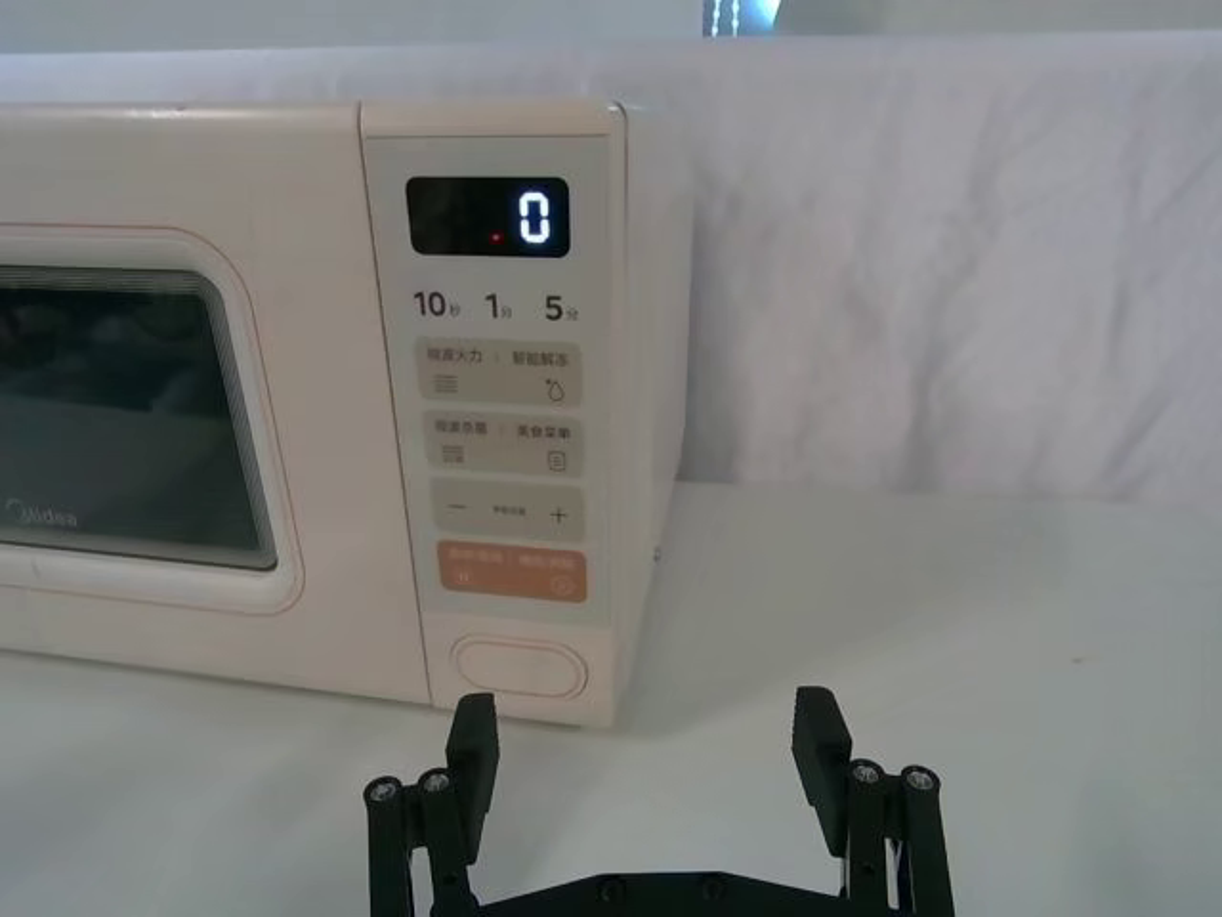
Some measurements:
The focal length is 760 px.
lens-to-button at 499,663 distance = 0.308 m
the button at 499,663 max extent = 0.057 m
